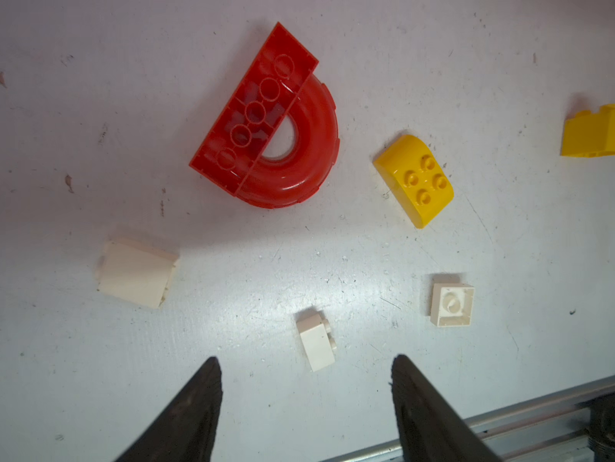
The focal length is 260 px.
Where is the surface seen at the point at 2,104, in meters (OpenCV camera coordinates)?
(-0.180, -0.070, 0.147)

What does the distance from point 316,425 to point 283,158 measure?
0.664 ft

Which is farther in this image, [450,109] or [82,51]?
[450,109]

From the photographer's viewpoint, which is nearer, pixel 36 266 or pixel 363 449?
pixel 36 266

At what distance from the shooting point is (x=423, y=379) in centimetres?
8.1

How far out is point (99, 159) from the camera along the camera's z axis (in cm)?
16.1

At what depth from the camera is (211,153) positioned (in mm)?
154

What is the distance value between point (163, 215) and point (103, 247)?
1.66 inches

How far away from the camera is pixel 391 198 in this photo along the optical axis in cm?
20.3

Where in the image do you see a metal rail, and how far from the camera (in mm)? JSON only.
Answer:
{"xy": [531, 403], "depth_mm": 259}

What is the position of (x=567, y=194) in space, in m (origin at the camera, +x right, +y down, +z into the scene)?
(0.233, -0.031, 0.235)

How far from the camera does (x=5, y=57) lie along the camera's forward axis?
0.145m

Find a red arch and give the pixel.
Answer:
(275,132)

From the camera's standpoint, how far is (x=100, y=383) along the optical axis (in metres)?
0.178

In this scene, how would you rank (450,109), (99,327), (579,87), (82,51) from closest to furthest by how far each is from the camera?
(82,51) < (99,327) < (450,109) < (579,87)

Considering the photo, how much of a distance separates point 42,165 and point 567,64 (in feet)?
1.308

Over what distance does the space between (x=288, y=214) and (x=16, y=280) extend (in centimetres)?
17.8

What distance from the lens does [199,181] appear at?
174 millimetres

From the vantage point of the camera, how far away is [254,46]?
17.0 cm
